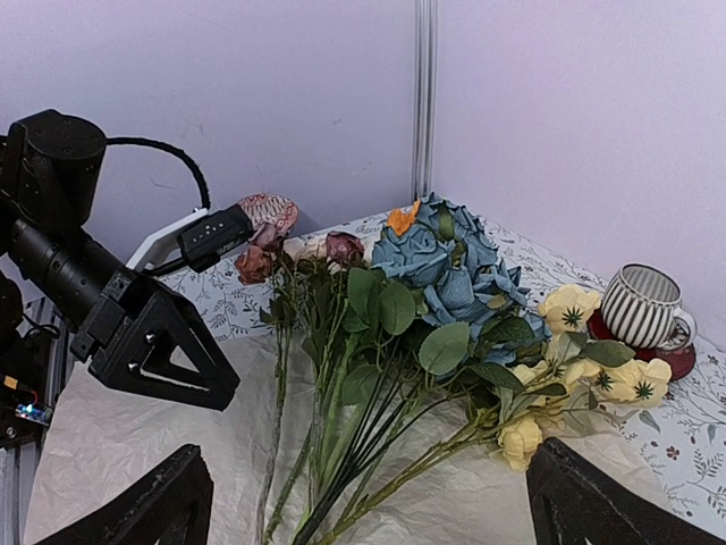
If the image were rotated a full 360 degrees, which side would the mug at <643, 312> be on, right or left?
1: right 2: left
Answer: 1
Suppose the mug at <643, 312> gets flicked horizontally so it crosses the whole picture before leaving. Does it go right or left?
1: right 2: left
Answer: 2
